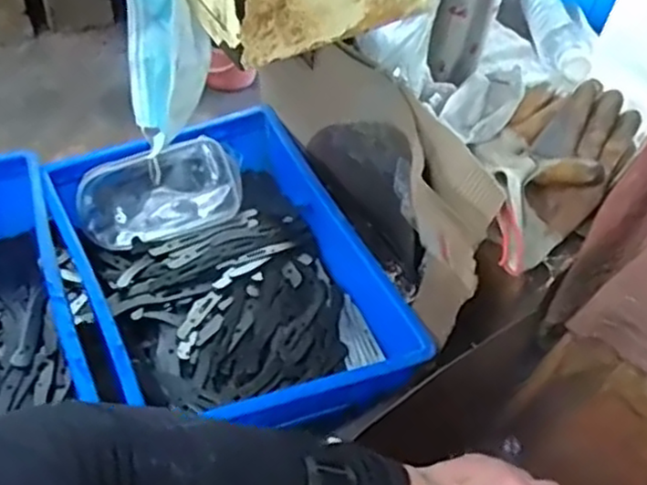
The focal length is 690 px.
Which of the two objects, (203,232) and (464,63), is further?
(203,232)

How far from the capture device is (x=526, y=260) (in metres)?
0.604

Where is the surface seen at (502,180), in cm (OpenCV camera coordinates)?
(15.2, -5.3, 58.8)

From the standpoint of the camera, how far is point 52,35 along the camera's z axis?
2012mm

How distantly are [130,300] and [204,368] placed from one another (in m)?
0.123

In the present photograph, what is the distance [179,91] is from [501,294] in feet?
1.200

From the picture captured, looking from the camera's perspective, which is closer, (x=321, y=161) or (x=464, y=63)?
(x=464, y=63)

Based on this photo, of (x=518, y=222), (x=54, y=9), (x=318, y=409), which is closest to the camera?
(x=518, y=222)

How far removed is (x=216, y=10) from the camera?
0.529 m

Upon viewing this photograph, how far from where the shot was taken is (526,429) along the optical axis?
0.680m

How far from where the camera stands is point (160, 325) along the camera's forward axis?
78.4cm

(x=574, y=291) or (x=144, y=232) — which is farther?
(x=144, y=232)

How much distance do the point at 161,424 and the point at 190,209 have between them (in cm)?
52.8

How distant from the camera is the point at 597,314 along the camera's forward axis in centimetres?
54.9

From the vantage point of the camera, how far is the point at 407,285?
82.5cm

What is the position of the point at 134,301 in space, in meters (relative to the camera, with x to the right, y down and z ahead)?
(-0.214, 0.067, 0.785)

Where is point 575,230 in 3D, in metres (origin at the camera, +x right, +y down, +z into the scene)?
(0.224, -0.011, 0.616)

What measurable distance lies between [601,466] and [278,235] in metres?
0.441

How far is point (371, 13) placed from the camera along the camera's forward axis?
57.2 cm

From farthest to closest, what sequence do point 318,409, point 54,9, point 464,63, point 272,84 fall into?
point 54,9 > point 272,84 > point 464,63 > point 318,409

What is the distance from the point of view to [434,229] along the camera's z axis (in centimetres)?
64.8

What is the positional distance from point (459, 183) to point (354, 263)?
0.793 feet

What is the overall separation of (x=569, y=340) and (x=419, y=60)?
0.927 feet
